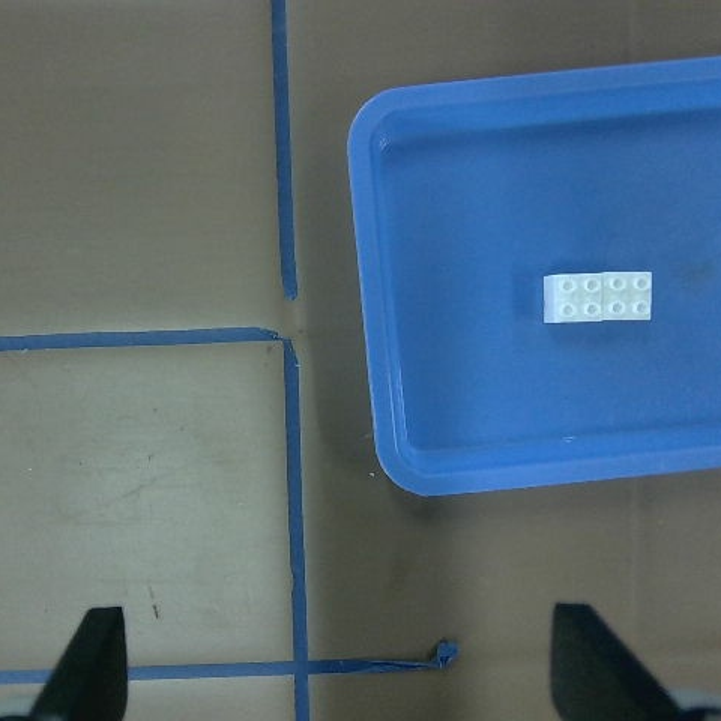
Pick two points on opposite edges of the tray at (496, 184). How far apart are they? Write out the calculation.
Physical span: about 26.4 cm
Opposite edges: (553, 72), (591, 479)
Apparent span = sqrt((591 - 553)^2 + (479 - 72)^2) = 409 px
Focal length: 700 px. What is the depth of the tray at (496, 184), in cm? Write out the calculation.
Distance = focal length * physical span / apparent span = 700 * 26.4 / 409 = 45.2 cm
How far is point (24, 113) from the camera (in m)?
0.48
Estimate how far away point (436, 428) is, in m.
0.49
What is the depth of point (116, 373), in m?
0.49
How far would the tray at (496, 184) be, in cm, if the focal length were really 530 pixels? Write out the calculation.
Distance = focal length * physical span / apparent span = 530 * 26.4 / 409 = 34.2 cm
